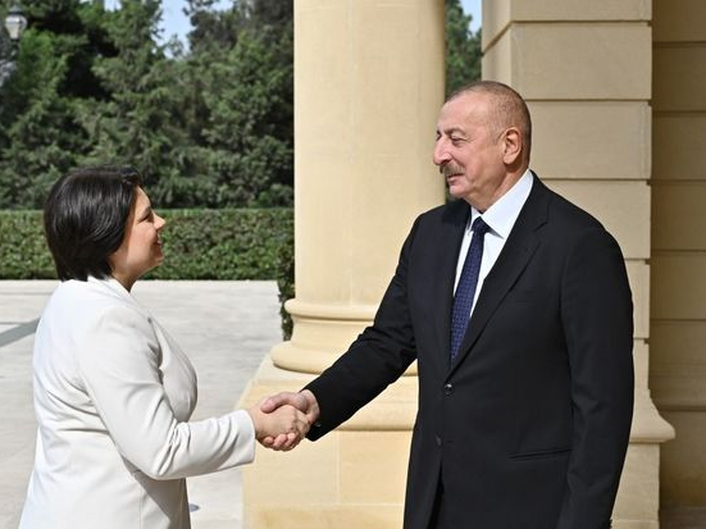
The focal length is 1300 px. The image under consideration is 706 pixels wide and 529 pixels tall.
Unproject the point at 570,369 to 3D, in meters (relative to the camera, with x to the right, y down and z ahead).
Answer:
(0.51, 0.25, 3.03)

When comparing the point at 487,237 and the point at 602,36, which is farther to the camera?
the point at 602,36

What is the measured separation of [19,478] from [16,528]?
50.0 inches

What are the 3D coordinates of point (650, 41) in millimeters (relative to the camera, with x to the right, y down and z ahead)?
(1355, -1016, 5914)

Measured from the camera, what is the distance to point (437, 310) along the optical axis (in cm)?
322

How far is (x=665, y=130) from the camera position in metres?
7.13

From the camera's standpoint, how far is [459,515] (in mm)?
3178

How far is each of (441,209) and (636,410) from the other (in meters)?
2.87

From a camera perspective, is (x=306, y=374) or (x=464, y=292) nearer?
(x=464, y=292)

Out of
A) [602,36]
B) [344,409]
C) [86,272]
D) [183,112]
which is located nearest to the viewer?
[86,272]

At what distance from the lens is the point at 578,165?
6010mm

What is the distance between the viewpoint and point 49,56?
1526 inches

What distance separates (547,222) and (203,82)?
37275 mm

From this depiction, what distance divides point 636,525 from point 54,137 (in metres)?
34.3

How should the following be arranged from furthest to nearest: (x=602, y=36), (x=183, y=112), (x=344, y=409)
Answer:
(x=183, y=112) > (x=602, y=36) > (x=344, y=409)

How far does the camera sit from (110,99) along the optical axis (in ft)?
132

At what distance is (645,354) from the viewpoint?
600 centimetres

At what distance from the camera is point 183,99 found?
3980 centimetres

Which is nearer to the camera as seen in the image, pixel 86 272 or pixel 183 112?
pixel 86 272

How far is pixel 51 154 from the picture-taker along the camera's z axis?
37885 millimetres

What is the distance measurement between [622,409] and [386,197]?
10.7 ft

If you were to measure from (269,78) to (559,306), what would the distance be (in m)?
35.3

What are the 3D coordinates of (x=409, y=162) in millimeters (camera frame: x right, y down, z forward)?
(267, -486, 6145)
